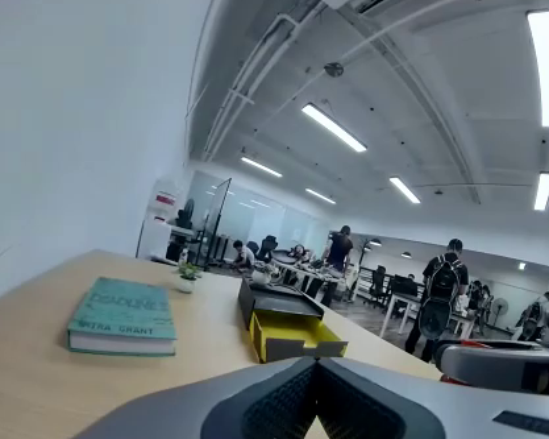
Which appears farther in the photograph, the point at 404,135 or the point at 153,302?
the point at 404,135

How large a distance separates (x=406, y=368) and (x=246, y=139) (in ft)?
20.68

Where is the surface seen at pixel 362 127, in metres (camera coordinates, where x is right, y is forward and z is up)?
(1.710, 3.721, 1.953)

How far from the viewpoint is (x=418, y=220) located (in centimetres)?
459.1

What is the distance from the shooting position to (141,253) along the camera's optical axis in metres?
1.98

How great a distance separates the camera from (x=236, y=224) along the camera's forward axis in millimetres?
5870

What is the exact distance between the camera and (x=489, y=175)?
270.7cm

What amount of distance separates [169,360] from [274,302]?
328 millimetres

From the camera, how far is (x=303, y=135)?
4913 mm

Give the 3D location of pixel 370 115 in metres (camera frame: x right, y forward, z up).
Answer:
(1.681, 3.302, 2.008)

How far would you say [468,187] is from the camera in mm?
3286

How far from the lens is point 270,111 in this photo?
173.19 inches

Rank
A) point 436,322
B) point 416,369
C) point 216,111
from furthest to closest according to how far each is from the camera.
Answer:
point 216,111 → point 436,322 → point 416,369

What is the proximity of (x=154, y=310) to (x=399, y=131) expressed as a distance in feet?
14.34

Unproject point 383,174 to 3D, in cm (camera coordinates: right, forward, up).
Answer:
(312.2, 528.3, 142.0)

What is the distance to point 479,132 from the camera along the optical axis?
6.867ft

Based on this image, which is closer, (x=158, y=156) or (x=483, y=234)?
(x=158, y=156)

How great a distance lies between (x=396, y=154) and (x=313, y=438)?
507.4 cm

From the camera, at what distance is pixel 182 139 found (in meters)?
3.01

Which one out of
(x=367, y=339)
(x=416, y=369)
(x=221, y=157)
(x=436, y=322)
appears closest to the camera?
(x=416, y=369)

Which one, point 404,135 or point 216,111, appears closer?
point 404,135

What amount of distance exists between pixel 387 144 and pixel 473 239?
10.907ft

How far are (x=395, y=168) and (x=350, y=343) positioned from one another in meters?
5.30
